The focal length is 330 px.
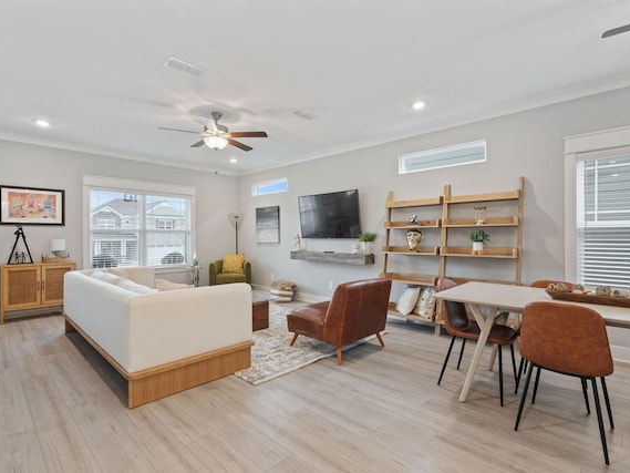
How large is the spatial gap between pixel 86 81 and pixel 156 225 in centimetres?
362

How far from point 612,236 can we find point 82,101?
19.5 ft

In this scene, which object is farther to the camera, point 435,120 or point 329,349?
point 435,120

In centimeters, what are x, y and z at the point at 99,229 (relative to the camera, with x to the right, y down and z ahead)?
(-384, -12, 579)

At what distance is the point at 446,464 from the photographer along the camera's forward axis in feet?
5.98

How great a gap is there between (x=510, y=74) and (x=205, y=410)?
4.01 metres

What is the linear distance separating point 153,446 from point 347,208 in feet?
13.8

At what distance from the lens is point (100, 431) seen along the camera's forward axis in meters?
2.11

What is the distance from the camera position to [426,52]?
2818mm

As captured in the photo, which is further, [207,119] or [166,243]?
[166,243]

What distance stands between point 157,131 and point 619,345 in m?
6.16

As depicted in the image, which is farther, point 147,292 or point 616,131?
point 616,131

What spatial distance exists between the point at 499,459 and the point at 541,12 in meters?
2.95

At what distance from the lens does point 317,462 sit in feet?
6.05

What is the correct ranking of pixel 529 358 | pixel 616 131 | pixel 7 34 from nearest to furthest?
1. pixel 529 358
2. pixel 7 34
3. pixel 616 131

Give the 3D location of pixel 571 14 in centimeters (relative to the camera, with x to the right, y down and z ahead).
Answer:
(184, -159, 234)

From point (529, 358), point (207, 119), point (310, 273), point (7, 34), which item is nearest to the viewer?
point (529, 358)

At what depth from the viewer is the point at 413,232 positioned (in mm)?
4581

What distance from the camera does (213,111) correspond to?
4.01m

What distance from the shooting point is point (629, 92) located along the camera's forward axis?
3228 millimetres

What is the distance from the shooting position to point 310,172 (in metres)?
6.17

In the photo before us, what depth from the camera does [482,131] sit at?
13.6ft

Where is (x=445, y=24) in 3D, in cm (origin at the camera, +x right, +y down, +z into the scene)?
(98, -159, 246)
